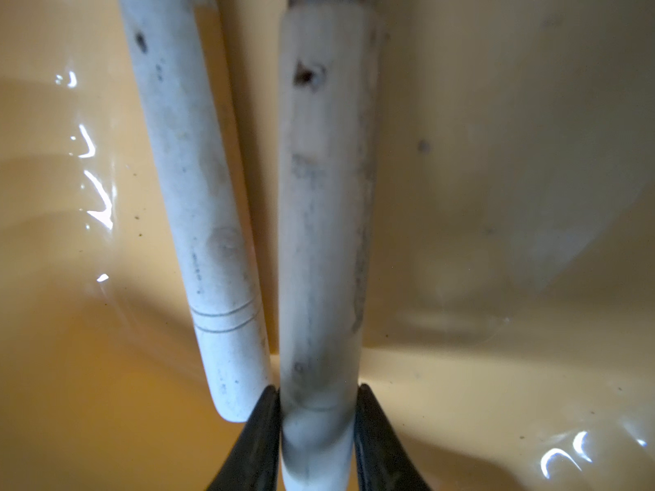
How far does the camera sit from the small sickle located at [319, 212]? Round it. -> approx. 6 centimetres
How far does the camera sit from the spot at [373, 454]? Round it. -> approx. 7 centimetres
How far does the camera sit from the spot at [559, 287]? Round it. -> approx. 8 centimetres
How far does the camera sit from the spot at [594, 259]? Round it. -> approx. 7 centimetres
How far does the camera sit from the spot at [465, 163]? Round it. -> approx. 7 centimetres
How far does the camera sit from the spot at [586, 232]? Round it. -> approx. 7 centimetres
